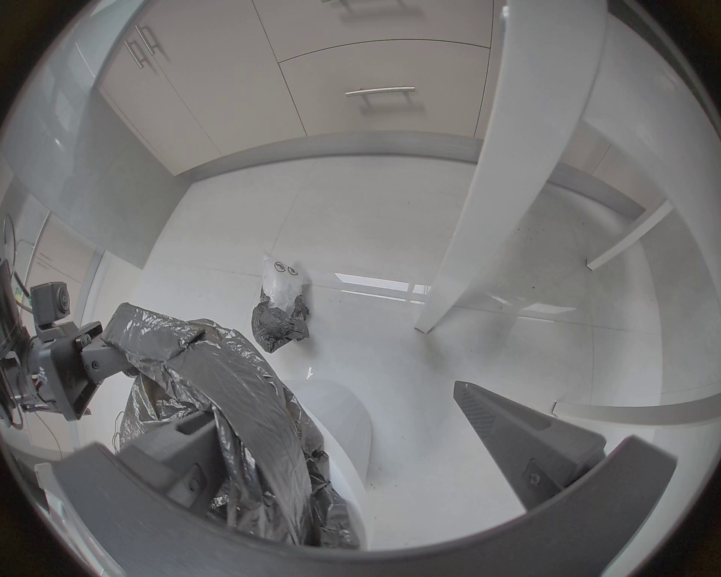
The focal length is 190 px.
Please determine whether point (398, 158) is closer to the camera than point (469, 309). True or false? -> false
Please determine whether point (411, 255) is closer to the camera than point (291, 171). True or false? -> true
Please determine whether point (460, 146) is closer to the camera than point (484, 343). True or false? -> false
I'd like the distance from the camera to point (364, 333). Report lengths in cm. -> approx. 35.7 cm
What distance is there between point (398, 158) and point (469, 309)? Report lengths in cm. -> approx. 48.2 cm
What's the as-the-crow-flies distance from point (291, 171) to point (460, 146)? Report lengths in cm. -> approx. 54.1 cm
